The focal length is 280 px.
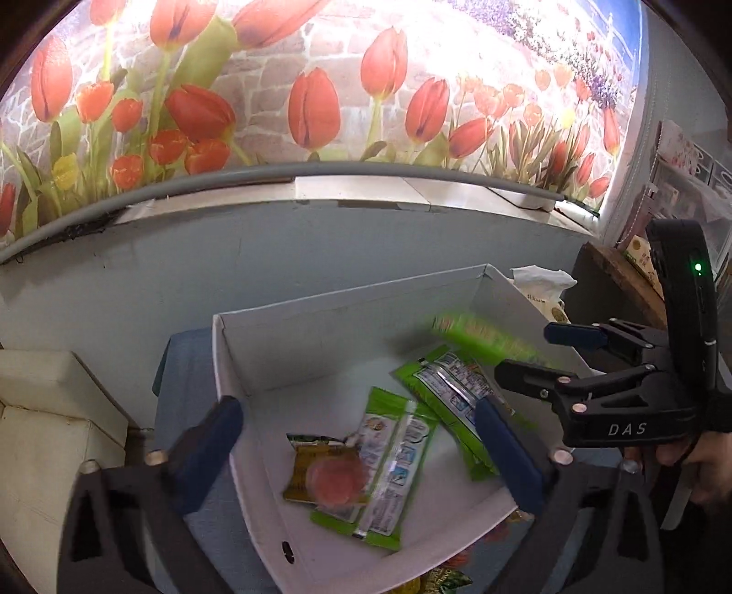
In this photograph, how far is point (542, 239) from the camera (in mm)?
482

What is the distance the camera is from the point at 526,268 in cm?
28.4

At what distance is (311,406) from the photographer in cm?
27.3

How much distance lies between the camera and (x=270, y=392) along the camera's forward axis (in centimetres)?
27.7

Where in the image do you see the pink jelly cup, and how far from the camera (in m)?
(336, 480), 0.201 m

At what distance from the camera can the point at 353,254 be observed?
0.417m

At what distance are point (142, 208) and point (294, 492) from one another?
1.383 ft

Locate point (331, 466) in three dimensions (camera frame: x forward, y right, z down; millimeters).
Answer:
(207, -25, 124)

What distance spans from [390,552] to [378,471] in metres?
0.079

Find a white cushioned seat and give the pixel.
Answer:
[50, 411]

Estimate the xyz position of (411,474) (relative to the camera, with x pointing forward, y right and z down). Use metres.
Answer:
(0.219, 0.044, 0.140)

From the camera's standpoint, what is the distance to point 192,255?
34.7cm

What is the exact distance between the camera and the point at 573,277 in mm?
597

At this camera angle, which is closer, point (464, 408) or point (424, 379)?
point (464, 408)

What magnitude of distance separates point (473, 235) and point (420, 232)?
0.104 meters

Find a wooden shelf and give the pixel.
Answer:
[617,274]

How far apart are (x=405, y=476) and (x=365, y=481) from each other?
0.036 meters

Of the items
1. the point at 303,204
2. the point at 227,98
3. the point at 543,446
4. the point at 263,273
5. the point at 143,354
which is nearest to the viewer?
the point at 543,446

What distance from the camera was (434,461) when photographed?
24.1 centimetres

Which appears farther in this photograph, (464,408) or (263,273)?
(263,273)

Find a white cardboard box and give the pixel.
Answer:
[255,347]
